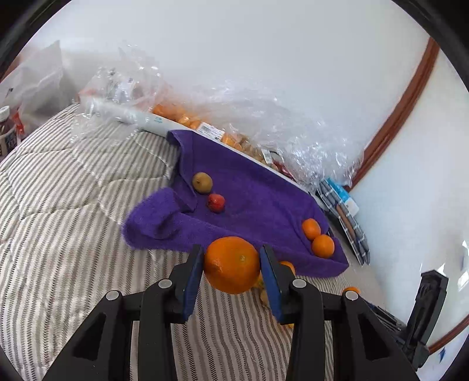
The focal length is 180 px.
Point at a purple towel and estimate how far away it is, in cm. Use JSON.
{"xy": [266, 209], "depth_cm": 30.9}
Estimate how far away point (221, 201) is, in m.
0.23
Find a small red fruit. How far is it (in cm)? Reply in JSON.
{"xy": [215, 202], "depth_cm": 22.3}
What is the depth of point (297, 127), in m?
0.45
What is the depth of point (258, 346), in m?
0.13
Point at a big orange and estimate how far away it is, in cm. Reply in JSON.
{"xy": [232, 265], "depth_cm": 10.6}
